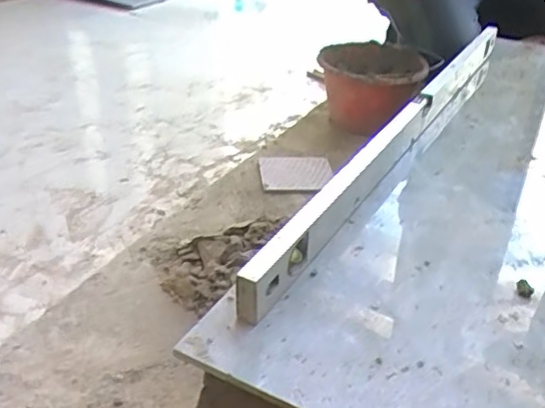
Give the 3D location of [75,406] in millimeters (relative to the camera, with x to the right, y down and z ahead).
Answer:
(-234, 241, 687)

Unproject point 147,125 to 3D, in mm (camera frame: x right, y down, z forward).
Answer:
(-350, -221, 1624)

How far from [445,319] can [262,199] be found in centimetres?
60.2

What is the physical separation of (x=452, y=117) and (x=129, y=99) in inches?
53.00

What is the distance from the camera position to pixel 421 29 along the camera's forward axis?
136.0cm

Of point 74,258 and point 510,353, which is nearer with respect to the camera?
point 510,353

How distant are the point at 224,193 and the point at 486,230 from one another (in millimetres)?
551

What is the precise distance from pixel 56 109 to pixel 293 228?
4.688 feet

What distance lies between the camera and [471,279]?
22.46 inches

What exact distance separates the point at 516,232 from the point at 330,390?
0.314 meters

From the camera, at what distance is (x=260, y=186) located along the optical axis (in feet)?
3.625

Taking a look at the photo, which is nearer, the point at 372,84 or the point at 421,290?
the point at 421,290

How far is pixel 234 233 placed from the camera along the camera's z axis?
36.69 inches

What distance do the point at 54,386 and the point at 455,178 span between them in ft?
1.848

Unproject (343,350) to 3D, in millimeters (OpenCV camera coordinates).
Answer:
(59, 123, 485)

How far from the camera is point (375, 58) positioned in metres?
1.406

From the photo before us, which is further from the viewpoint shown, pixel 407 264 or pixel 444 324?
pixel 407 264

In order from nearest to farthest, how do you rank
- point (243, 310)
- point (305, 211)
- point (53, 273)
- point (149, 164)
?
point (243, 310)
point (305, 211)
point (53, 273)
point (149, 164)

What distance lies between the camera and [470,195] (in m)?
0.708

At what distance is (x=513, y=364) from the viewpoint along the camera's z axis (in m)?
0.480

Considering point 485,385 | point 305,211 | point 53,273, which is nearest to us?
point 485,385

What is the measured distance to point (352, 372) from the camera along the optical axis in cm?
46.7

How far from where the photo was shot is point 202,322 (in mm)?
512
